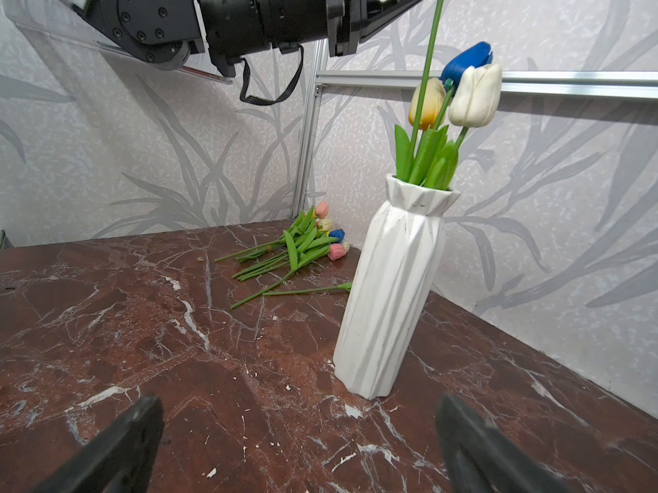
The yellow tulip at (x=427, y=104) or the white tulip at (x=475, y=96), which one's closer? The white tulip.
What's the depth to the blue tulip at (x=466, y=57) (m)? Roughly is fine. Around 0.27 m.
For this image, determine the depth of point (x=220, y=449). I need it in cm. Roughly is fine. Around 25 cm.
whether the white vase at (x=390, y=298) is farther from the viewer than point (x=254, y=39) Yes.
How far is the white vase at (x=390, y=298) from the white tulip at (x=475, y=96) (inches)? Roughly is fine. Around 7 in.
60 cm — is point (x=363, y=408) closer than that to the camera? Yes.
